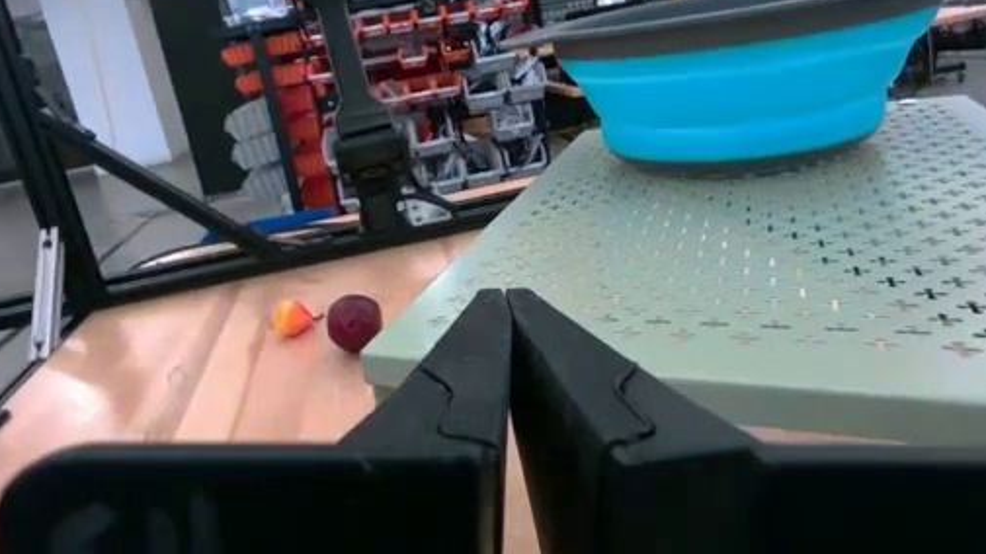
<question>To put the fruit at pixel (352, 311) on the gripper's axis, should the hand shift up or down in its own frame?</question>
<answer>Down.</answer>
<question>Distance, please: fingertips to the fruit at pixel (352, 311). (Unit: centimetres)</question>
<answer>41.5 cm.</answer>
